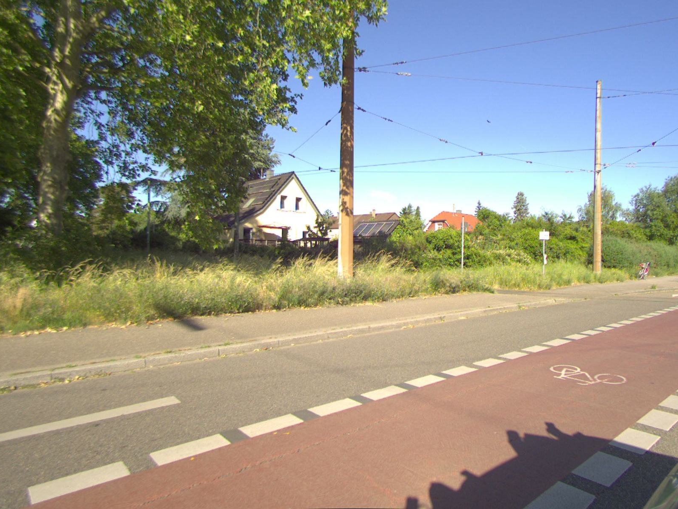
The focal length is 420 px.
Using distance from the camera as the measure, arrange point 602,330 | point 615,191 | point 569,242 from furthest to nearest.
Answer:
point 615,191, point 569,242, point 602,330

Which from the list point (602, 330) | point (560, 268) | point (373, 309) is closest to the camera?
point (602, 330)

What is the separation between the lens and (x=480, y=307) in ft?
35.2

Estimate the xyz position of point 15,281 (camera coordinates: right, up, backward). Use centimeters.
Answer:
(-657, -53, -890)

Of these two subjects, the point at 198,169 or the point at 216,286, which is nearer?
the point at 216,286

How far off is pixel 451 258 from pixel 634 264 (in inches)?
516

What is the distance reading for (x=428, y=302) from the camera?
11110mm

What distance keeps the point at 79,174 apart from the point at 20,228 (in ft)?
92.7

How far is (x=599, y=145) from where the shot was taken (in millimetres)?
21990

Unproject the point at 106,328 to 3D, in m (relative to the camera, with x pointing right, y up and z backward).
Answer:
(-3.84, -1.19, -7.17)

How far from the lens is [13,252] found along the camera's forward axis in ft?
30.6

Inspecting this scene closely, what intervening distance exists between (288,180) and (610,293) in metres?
29.3

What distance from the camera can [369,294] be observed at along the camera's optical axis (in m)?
11.2

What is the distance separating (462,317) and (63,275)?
9.03m

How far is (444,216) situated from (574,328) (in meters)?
61.9

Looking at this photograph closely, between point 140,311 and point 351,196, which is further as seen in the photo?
point 351,196

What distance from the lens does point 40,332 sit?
6783 mm

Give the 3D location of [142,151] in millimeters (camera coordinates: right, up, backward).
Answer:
(-7268, 3663, -15908)

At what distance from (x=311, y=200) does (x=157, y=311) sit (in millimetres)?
33471

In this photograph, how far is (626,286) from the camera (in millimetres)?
17898

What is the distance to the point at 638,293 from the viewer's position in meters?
15.7

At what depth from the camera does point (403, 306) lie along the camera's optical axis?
34.4ft

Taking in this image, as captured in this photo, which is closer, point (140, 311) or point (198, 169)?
point (140, 311)
